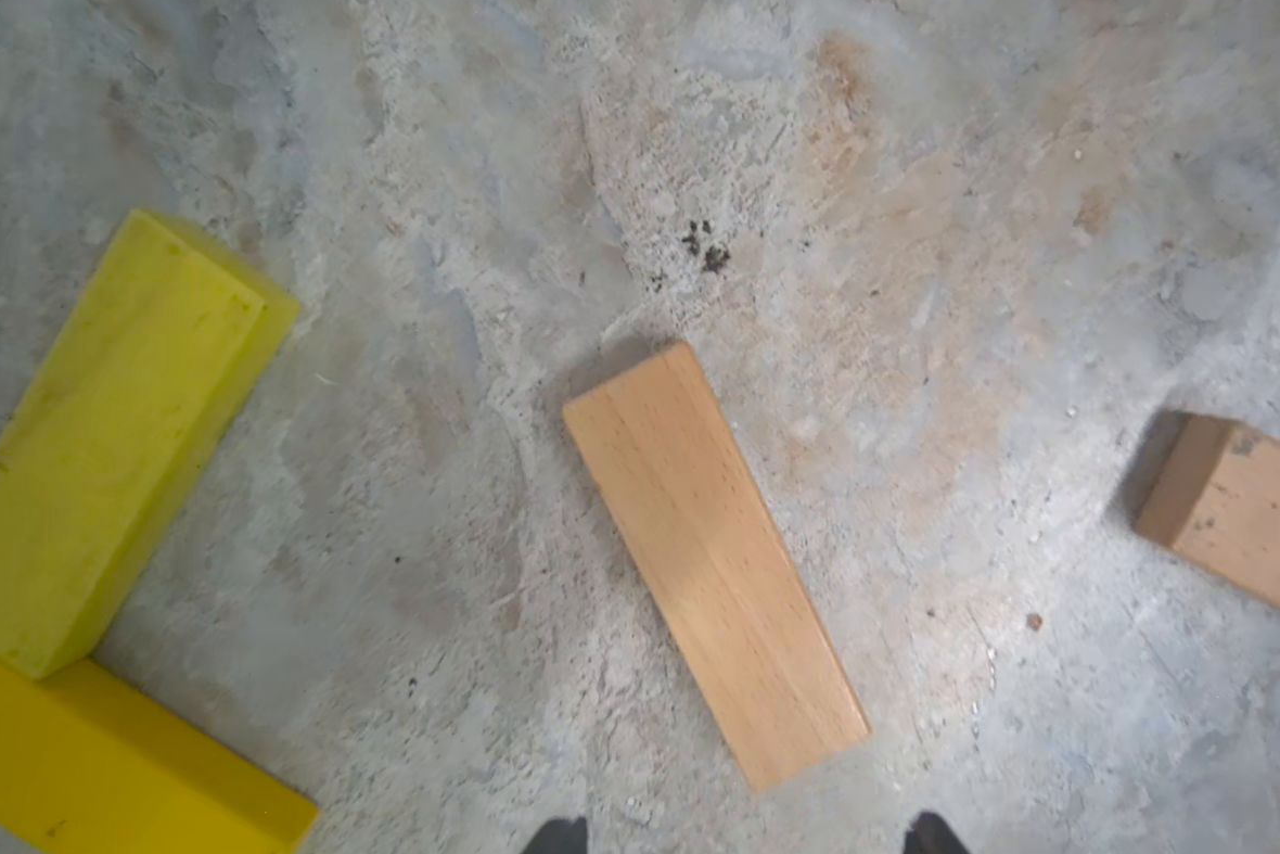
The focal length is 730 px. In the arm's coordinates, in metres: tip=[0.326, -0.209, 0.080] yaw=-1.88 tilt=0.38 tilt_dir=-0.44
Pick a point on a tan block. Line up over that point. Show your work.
Tan block: at (715, 568)
Going straight down, the gripper lands at: (733, 665)
Gap right in the image: about -0.004 m
Gap up in the image: about 0.020 m
Image right, in the arm's axes = (cos(yaw), sin(yaw)) = (cos(-1.88), sin(-1.88)) = (-0.304, -0.953)
Image up, in the arm's axes = (-sin(yaw), cos(yaw)) = (0.953, -0.304)
Move = gap right * image right + gap up * image up = -0.004 * (-0.304, -0.953) + 0.020 * (0.953, -0.304) = (0.020, -0.002) m
Goal = tip + move = (0.326, -0.209) + (0.020, -0.002) = (0.346, -0.211) m
Distance to move = sqrt(0.020^2 + (-0.002)^2) = 0.02010 m
Lined up before moving (within 0.02 m)? 0.02010 >= 0.02, so no
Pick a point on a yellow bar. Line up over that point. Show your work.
Yellow bar: at (94, 442)
Going straight down, the gripper lands at: (733, 665)
Gap right in the image: about -0.120 m
Gap up in the image: about 0.045 m
Image right, in the arm's axes = (cos(yaw), sin(yaw)) = (cos(-1.88), sin(-1.88)) = (-0.304, -0.953)
Image up, in the arm's axes = (-sin(yaw), cos(yaw)) = (0.953, -0.304)
Move = gap right * image right + gap up * image up = -0.120 * (-0.304, -0.953) + 0.045 * (0.953, -0.304) = (0.079, 0.101) m
Goal = tip + move = (0.326, -0.209) + (0.079, 0.101) = (0.405, -0.108) m
Distance to move = sqrt(0.079^2 + 0.101^2) = 0.128 m
Lined up before moving (within 0.02 m)? 0.128 >= 0.02, so no
